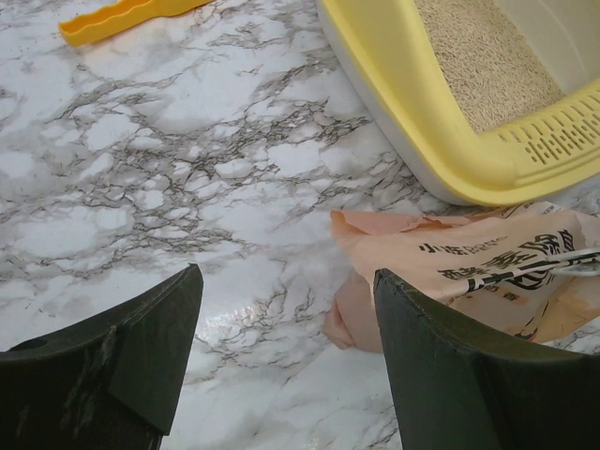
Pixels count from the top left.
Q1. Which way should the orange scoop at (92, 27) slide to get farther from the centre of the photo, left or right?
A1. left

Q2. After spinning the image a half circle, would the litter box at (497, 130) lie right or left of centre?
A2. left

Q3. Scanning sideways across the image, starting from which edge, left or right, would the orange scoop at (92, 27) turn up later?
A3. right

